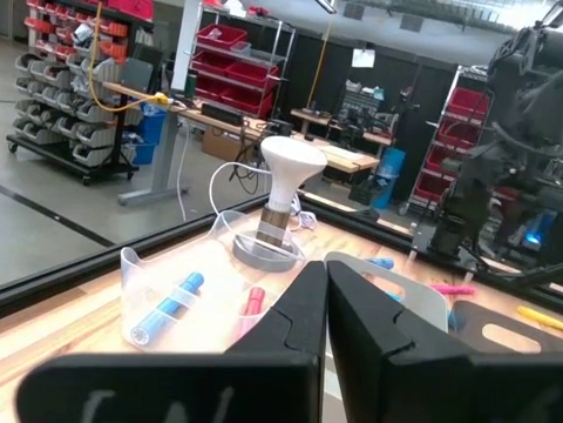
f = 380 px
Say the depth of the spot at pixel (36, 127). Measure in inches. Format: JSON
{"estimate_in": 126.6}
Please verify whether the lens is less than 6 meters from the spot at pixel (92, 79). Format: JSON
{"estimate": true}
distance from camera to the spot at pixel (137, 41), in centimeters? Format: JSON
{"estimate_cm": 276.0}
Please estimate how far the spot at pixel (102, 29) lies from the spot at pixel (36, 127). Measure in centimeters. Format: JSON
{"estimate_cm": 112.7}
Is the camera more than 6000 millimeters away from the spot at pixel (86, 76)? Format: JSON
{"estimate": false}
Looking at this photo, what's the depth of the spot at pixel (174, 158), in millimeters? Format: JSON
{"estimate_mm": 3385}
